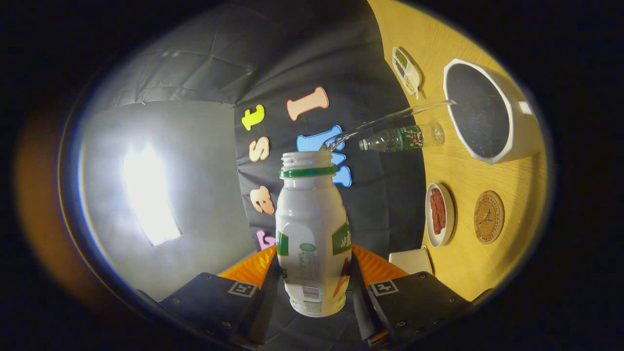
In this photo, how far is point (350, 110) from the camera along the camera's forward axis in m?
0.731

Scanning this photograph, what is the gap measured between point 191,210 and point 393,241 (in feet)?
4.915

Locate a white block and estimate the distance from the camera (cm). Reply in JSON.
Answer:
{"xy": [412, 260], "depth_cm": 38.5}

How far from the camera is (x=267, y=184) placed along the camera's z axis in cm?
106.9

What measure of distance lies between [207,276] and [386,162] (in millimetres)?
761

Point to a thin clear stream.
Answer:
[385, 118]

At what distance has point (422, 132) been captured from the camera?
29.4cm

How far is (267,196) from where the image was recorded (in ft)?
3.563

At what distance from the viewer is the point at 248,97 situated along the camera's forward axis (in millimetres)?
1008

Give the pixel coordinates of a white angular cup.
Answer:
[524,131]

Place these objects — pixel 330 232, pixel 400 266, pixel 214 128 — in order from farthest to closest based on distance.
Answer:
pixel 214 128, pixel 400 266, pixel 330 232

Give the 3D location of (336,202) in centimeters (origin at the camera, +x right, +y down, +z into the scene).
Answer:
(1.2, 1.5, 10.0)

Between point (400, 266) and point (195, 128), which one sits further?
point (195, 128)

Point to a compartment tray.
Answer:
[405, 70]

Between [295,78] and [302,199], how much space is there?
3.388 feet

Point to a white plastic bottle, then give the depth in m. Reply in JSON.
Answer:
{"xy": [312, 220], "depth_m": 0.090}

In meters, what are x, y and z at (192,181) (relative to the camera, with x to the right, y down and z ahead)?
(-1.044, -0.003, 1.042)

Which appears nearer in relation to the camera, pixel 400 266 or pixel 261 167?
pixel 400 266

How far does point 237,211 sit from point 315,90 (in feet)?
4.521

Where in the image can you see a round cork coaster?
[489, 217]

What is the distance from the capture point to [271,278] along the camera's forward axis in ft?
0.281

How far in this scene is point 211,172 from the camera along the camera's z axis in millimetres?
1193

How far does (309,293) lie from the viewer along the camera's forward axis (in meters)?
0.097
